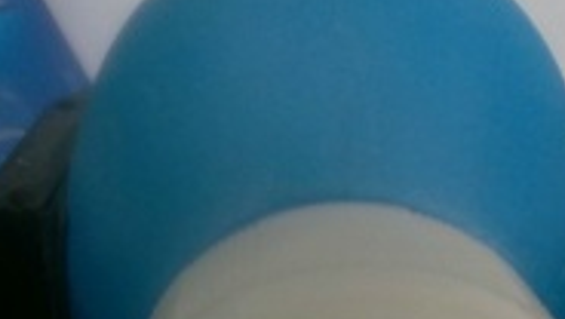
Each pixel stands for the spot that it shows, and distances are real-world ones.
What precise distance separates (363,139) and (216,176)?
1.6 cm

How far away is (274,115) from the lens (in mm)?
70

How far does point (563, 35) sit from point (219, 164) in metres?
0.364

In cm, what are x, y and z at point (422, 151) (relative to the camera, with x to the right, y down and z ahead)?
(1.4, -0.1, 7.1)

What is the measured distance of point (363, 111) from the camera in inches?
2.78

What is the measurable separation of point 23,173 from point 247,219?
0.030 metres

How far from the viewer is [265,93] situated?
0.233 ft

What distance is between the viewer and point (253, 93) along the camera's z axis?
7.1cm

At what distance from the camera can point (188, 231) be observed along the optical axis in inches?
2.72

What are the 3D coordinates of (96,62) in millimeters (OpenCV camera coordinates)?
(-107, -55, 372)

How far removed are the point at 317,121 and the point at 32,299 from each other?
3.8 centimetres

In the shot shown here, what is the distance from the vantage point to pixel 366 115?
7.1cm

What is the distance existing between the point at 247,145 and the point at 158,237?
1.4 cm

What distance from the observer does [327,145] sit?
69 mm

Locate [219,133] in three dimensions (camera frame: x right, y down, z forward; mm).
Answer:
(-7, -3, 71)

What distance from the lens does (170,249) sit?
7.0cm

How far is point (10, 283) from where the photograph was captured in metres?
0.074
